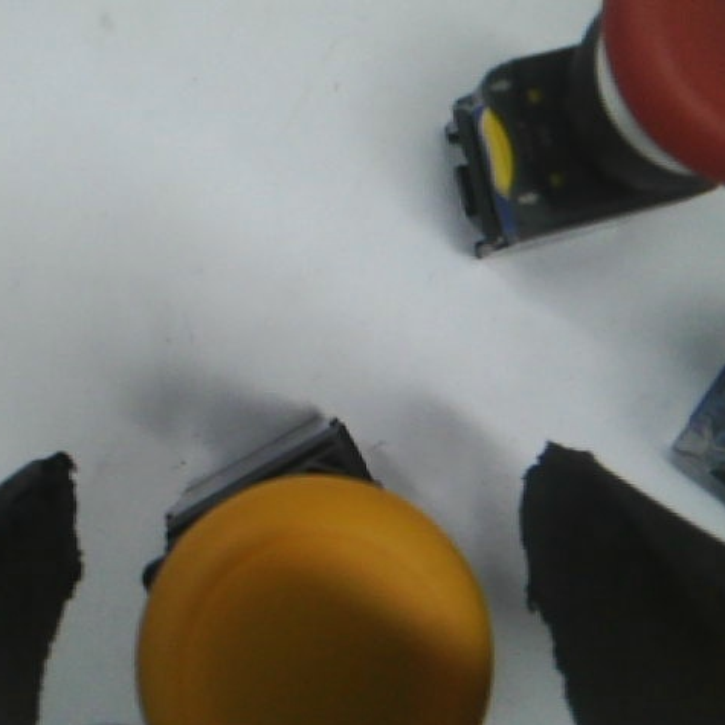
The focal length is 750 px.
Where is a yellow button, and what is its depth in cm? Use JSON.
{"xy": [316, 612], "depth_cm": 7.7}
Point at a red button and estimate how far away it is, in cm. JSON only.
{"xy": [690, 84], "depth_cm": 8.3}
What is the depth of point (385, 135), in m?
0.157
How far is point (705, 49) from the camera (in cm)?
8.3
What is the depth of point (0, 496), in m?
0.095
